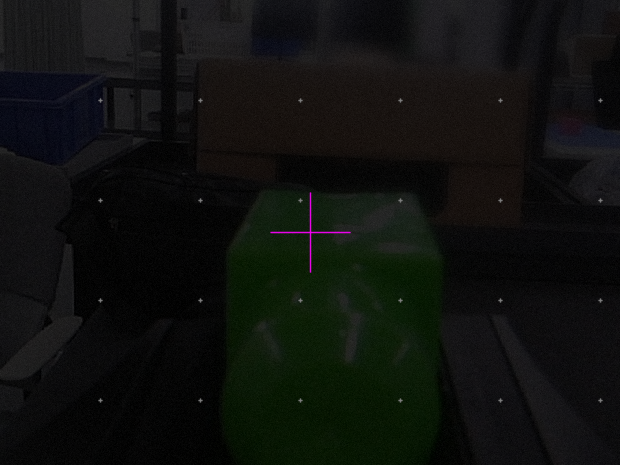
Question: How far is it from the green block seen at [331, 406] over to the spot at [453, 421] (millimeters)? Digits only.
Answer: 15

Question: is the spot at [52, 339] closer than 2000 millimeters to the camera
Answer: yes

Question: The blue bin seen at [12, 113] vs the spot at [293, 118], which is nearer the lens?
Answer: spot at [293, 118]

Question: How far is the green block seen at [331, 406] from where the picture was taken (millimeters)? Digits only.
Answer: 79

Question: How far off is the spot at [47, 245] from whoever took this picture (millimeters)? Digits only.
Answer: 1185

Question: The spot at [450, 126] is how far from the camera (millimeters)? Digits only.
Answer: 916

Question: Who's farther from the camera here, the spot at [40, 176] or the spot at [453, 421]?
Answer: spot at [40, 176]

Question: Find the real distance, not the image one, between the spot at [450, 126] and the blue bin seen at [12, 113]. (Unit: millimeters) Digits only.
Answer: 1005

